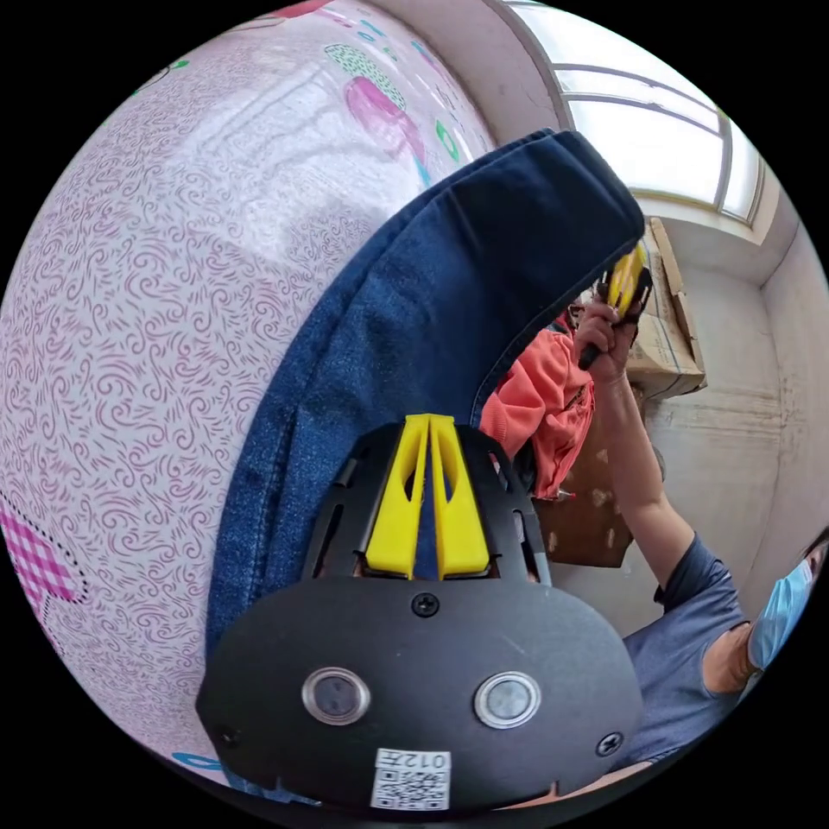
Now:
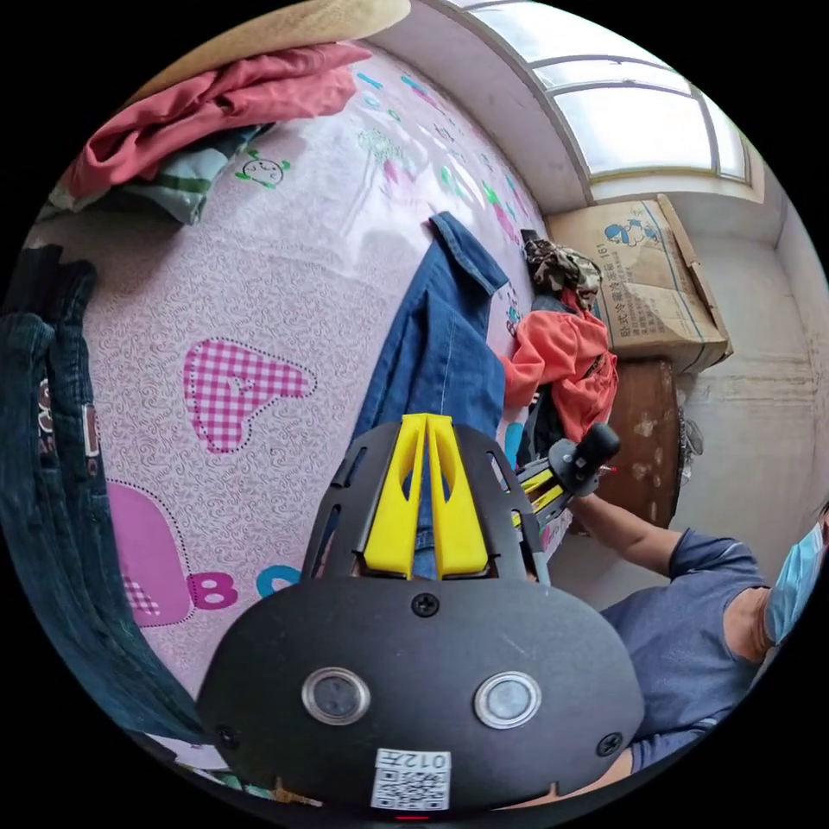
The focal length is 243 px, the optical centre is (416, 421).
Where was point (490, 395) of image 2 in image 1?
hidden
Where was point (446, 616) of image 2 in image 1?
on the gripper
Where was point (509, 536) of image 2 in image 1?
on the gripper
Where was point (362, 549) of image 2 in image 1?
on the gripper
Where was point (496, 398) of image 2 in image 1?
hidden
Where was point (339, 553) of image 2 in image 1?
on the gripper
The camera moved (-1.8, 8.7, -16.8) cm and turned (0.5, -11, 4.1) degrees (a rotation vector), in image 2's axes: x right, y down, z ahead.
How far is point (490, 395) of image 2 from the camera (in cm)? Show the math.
In image 1: hidden, so can't triangulate
Depth ~ 38.1 cm
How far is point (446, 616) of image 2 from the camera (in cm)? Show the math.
In image 1: it moves with the camera, so can't triangulate
Depth ~ 4.5 cm
